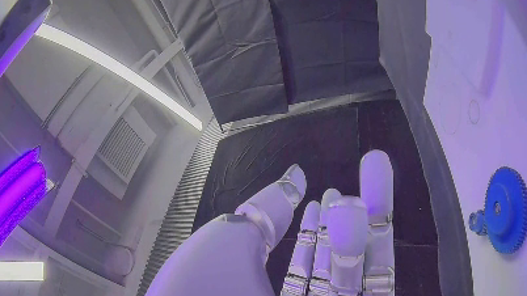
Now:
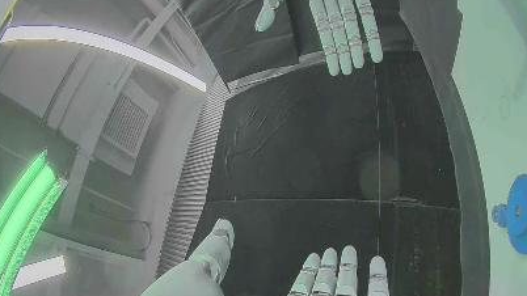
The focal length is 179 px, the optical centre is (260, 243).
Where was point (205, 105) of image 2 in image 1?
[199, 143]
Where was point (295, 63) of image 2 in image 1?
[285, 111]
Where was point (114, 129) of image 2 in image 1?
[111, 150]
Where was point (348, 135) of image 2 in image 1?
[330, 179]
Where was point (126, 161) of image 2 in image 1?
[118, 185]
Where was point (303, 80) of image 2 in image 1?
[291, 127]
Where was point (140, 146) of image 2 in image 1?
[134, 172]
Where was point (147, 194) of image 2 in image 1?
[135, 221]
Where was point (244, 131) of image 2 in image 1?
[233, 171]
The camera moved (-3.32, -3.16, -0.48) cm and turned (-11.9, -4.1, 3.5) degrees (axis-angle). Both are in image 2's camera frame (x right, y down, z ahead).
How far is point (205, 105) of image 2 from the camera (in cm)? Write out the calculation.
Match in image 1: (199, 143)
Lens distortion: too large to triangulate
Depth ≈ 153.7 cm
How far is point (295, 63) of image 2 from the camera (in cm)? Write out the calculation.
Match in image 1: (285, 111)
Lens distortion: too large to triangulate
Depth ≈ 97.5 cm
